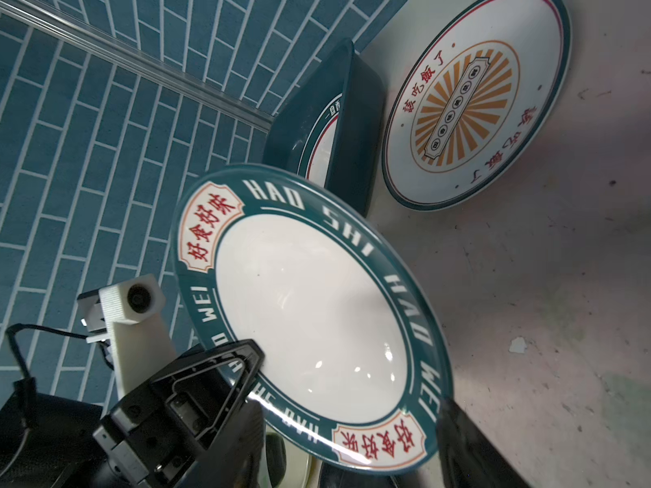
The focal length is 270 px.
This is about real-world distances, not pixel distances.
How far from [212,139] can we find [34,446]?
637 millimetres

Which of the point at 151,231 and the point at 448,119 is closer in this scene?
the point at 448,119

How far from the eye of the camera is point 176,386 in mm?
185

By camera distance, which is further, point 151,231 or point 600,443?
point 151,231

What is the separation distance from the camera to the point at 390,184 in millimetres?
305

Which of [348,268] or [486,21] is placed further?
[486,21]

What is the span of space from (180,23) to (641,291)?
71.0 cm

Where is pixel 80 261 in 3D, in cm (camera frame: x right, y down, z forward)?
(-47.2, 3.4, 56.6)

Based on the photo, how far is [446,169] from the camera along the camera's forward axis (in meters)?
0.256

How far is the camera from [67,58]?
0.589 m

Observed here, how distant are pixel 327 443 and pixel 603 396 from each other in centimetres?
15.7

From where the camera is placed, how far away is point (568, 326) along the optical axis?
15.3 centimetres

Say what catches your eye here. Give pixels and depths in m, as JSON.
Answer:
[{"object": "sunburst plate", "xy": [472, 101], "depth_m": 0.246}]

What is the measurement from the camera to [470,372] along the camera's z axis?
0.198 metres

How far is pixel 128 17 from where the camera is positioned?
548 millimetres

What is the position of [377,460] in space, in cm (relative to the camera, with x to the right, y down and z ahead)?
(2.9, 11.0, 14.3)

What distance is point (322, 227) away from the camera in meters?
0.111

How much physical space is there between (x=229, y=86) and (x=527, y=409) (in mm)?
762
